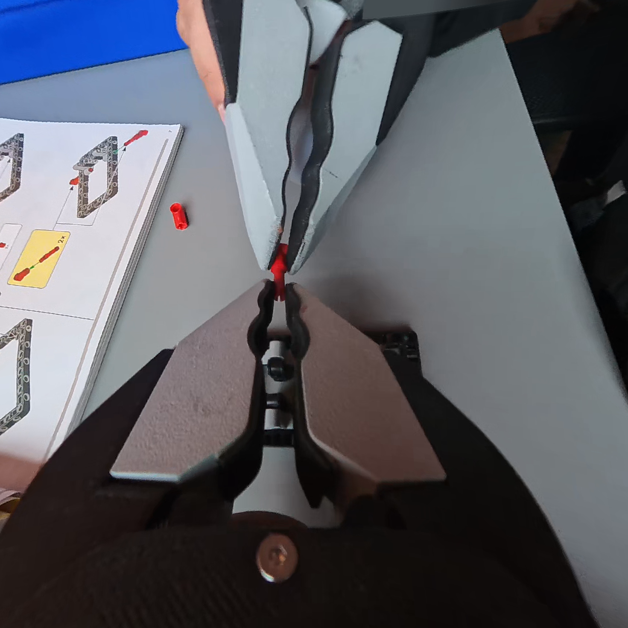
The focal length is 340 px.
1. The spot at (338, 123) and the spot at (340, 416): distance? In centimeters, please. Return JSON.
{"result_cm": 11.5}
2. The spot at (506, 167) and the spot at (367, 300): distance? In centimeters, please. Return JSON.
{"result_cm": 11.7}
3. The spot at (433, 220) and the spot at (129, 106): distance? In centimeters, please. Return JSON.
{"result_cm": 24.4}
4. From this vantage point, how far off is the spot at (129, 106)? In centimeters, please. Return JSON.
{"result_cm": 25.7}
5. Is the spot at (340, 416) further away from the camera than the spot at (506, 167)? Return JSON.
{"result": false}
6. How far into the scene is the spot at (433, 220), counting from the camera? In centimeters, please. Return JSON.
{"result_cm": 20.5}
